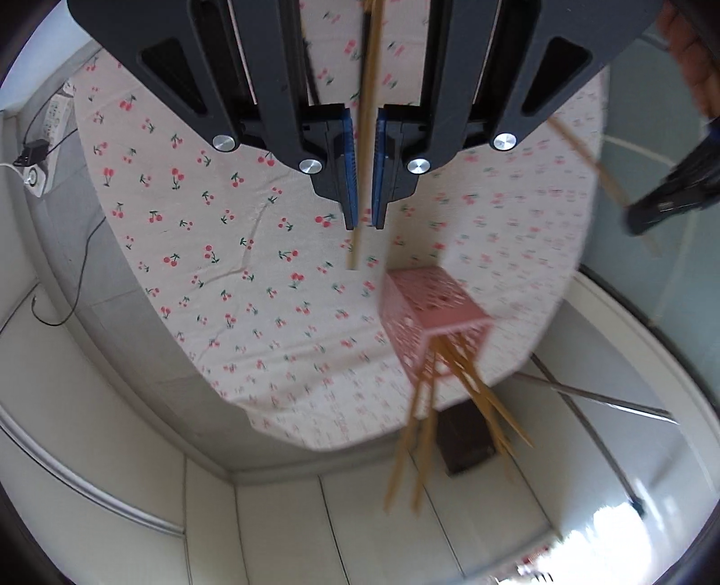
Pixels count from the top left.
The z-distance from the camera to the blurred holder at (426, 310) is 23.4 cm.
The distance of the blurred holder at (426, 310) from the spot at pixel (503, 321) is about 23.9 cm.
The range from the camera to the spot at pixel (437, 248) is 29.2 cm.
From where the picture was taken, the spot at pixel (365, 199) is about 24.2 cm away.
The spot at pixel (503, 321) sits 40.1 cm from the camera.
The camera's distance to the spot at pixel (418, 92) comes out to 19.6 cm.
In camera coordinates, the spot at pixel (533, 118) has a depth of 5.3 cm.
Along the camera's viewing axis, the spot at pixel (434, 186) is 25.1 cm out.
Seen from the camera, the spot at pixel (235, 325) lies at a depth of 27.4 cm.
